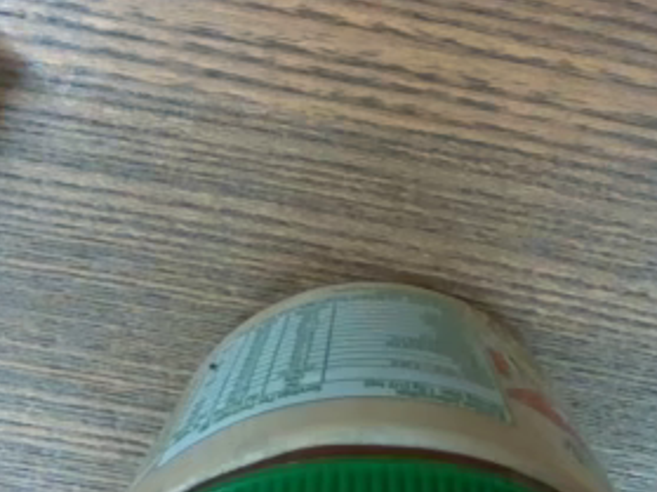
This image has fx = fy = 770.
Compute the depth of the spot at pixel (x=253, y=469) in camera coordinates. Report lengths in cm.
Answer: ~7.5 cm
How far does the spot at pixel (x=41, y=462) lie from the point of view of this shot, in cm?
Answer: ~13.8 cm
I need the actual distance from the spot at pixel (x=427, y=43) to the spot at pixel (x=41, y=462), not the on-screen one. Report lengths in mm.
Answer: ~98 mm
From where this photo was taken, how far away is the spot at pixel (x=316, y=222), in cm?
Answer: ~12.5 cm
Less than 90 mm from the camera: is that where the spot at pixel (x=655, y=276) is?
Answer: no
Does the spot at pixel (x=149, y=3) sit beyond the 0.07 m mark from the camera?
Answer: yes
